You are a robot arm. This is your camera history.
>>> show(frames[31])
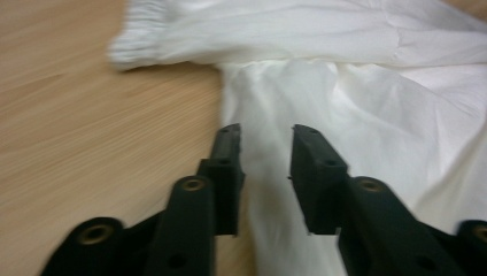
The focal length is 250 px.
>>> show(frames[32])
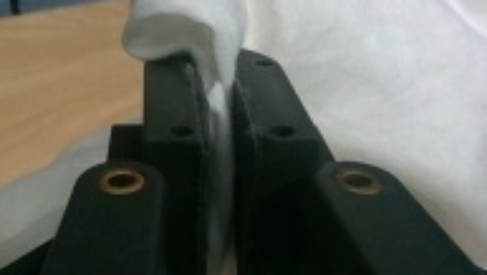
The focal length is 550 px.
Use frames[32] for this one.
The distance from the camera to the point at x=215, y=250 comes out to 8.8 cm.
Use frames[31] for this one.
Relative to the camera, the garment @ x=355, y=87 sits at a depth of 19.7 cm.
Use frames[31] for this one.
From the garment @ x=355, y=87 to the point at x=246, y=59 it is 9.1 cm.
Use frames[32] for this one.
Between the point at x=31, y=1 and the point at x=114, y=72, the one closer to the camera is the point at x=114, y=72.
